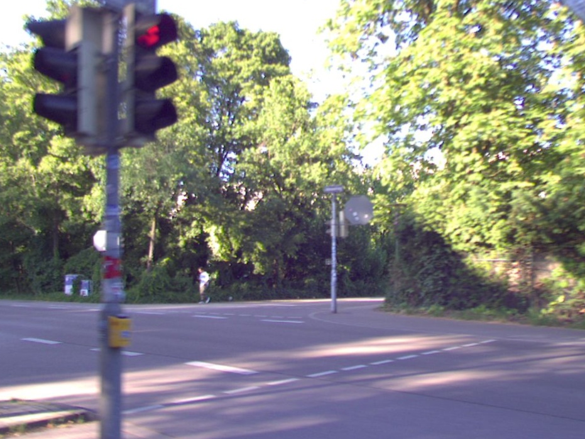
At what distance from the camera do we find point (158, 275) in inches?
1205

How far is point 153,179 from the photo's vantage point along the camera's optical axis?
28915 millimetres

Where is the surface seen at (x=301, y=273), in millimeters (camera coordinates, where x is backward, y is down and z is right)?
(-43966, 3688, 649)

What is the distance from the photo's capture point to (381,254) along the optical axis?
44.7m

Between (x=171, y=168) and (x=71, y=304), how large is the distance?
8940 mm

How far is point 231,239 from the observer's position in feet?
103

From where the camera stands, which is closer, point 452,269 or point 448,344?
point 448,344

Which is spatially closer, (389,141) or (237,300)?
(389,141)

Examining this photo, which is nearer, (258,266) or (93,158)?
(93,158)

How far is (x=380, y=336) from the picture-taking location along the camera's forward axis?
13861mm

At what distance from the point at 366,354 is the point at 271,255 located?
884 inches

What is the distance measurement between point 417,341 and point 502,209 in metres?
5.25

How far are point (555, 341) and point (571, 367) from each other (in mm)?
3836

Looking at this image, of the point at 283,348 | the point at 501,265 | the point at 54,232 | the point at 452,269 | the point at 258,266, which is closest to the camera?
the point at 283,348

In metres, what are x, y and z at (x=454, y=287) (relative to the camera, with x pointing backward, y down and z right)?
(-17.87, 1.89, 4.70)

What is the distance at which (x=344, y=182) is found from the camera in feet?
118

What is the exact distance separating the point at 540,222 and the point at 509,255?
4.39 feet

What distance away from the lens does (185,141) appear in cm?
3098

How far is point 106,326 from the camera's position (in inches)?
701

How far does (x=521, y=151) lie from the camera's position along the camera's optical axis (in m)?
18.8

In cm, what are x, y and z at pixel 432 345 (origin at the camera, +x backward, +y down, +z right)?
(-1240, 246, 282)

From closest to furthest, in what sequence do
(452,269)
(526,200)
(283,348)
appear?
1. (283,348)
2. (526,200)
3. (452,269)

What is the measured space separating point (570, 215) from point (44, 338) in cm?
1314
